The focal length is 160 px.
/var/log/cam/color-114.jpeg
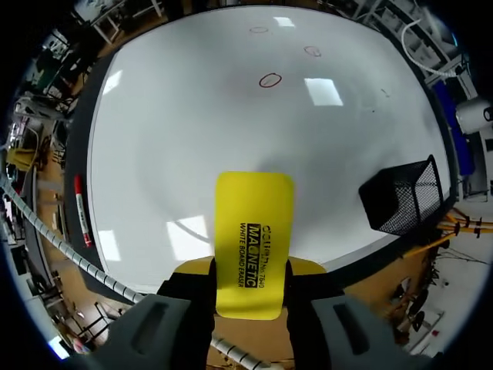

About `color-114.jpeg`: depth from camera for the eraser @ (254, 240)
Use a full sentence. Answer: Looking through the camera, the eraser @ (254, 240) is about 3.6 in away.
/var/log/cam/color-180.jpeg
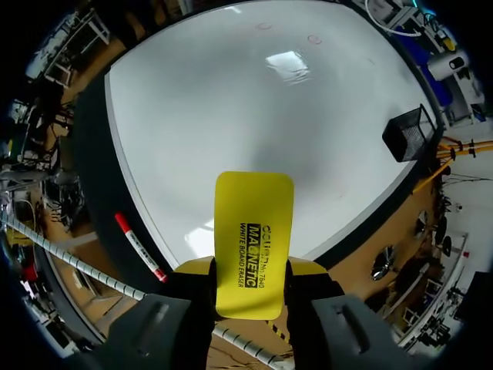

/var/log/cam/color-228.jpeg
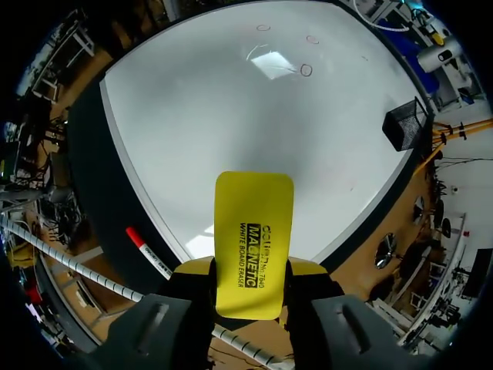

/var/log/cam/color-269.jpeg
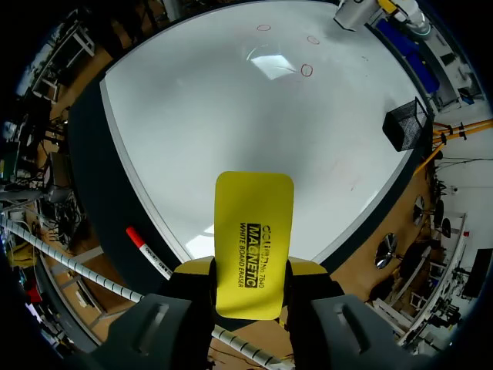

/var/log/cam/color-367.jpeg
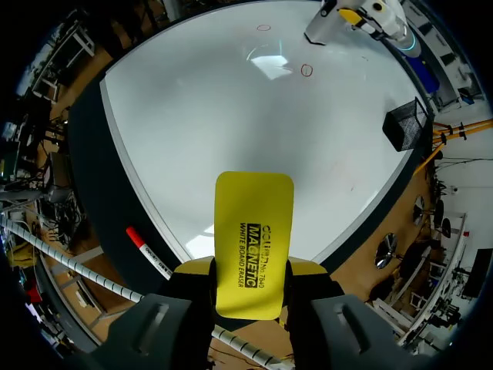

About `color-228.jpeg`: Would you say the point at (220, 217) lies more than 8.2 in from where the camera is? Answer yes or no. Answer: no
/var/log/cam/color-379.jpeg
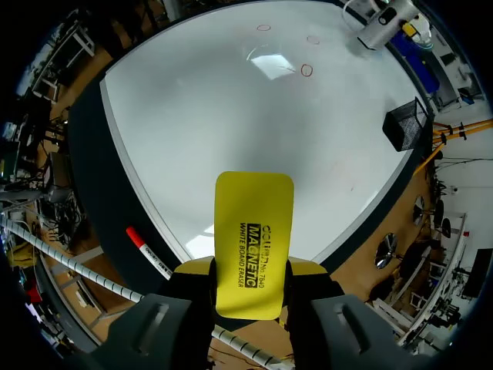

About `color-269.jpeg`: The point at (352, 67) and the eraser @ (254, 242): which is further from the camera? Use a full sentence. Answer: Of the point at (352, 67) and the eraser @ (254, 242), the one sitting further away is the point at (352, 67).
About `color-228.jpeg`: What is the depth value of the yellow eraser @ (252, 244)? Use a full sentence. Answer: The range from the camera to the yellow eraser @ (252, 244) is 3.6 in.
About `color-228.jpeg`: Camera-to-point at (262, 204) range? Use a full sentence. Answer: As far as I can tell, the point at (262, 204) is 3.8 in from the camera.
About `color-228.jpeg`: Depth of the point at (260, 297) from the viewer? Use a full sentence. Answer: Along the camera's viewing axis, the point at (260, 297) is 3.4 in out.
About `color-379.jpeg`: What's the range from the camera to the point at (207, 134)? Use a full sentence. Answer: The distance from the camera to the point at (207, 134) is 8.4 in.
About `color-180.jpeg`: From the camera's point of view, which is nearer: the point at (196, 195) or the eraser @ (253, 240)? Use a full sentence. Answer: Of the eraser @ (253, 240) and the point at (196, 195), the one nearer the lens is the eraser @ (253, 240).
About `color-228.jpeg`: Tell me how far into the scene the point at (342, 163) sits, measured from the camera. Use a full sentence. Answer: The point at (342, 163) is at a depth of 9.0 in.
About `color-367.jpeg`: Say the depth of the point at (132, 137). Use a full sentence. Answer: From where the picture was taken, the point at (132, 137) is about 8.0 in away.
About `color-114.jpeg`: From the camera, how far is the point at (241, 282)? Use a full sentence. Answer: The camera sees the point at (241, 282) at a depth of 3.5 in.
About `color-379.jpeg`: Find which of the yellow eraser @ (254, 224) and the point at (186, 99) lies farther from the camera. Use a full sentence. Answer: Looking at the yellow eraser @ (254, 224) and the point at (186, 99), the one further back is the point at (186, 99).
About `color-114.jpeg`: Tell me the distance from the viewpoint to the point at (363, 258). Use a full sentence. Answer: The point at (363, 258) is at a depth of 7.2 in.
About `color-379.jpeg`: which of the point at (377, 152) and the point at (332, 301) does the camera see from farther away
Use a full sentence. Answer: Between the point at (377, 152) and the point at (332, 301), the greater distance from the camera belongs to the point at (377, 152).
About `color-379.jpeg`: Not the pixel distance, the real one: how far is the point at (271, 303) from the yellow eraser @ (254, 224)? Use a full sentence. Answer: The distance from the point at (271, 303) to the yellow eraser @ (254, 224) is 2.2 in.
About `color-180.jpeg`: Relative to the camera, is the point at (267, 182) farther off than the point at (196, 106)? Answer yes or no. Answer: no
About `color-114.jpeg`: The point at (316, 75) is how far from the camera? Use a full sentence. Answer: Measured from the camera, the point at (316, 75) is 7.7 in away.
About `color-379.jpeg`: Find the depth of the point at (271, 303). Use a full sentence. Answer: The depth of the point at (271, 303) is 3.4 in.
